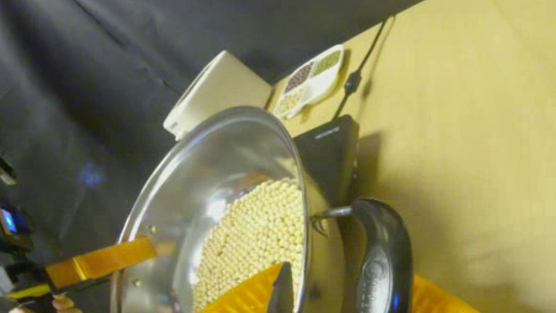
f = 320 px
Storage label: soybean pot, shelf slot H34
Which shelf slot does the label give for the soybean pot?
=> Slot H34
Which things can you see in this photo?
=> I can see a metal pot of pale round beans or beads, a divided white dish, a black box-shaped object, a cable, a cream-coloured object, orange gripper parts, a wooden-looking table and dark fabric.
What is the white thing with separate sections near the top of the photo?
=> It is a divided dish with different beans or grains in its sections.
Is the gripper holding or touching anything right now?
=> The gripper appears to be holding the black handle of the metal pot.
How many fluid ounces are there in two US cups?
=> Two US cups hold 16 US fluid ounces.
what is distance between the pot @ (212,189) and the spot at pixel (260,284)
No need to be exact.
=> 9 inches
